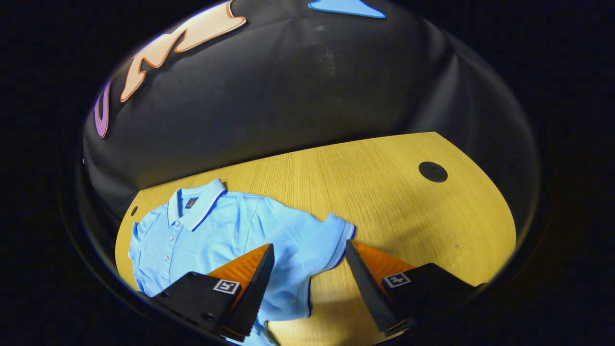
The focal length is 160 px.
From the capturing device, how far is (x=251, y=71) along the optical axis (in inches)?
7.14

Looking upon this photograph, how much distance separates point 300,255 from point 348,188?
0.116 m

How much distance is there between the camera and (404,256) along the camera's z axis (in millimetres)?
111

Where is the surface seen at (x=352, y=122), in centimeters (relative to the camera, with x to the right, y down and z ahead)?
(9.0, -12.5, 28.2)

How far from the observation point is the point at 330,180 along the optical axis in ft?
0.727

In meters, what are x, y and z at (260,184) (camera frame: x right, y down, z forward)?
(-0.080, 0.013, 0.247)

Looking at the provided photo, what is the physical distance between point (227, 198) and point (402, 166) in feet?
0.983

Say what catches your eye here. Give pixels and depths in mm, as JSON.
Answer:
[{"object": "sleeve", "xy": [332, 240], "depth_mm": 142}]

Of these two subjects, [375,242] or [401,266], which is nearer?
[401,266]

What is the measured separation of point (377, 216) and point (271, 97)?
0.847 ft

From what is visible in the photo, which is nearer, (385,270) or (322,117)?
(385,270)

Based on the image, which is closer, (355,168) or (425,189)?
(425,189)

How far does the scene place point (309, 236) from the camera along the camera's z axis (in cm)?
15.4

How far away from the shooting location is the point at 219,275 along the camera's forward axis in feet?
0.230

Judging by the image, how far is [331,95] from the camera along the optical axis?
0.768ft

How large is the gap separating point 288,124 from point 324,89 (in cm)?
10.1

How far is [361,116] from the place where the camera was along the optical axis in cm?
27.2

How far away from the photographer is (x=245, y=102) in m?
0.223
